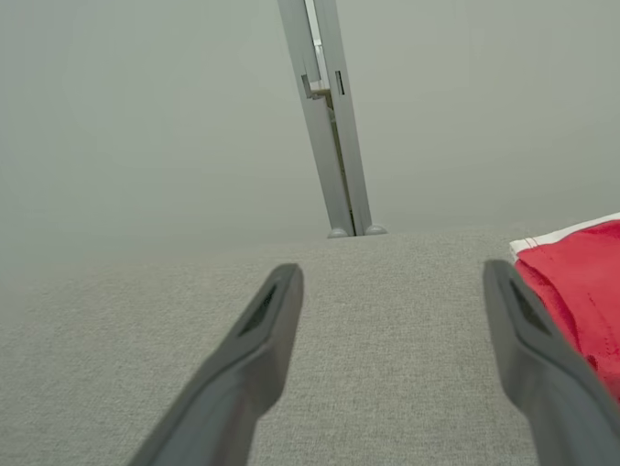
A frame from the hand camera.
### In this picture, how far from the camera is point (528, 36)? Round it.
59 cm

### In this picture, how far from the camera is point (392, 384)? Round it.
27 cm

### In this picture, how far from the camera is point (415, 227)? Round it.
77 cm

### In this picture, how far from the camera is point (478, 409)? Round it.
24 cm

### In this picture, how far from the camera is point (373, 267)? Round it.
41 cm

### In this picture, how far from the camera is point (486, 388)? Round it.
25 cm

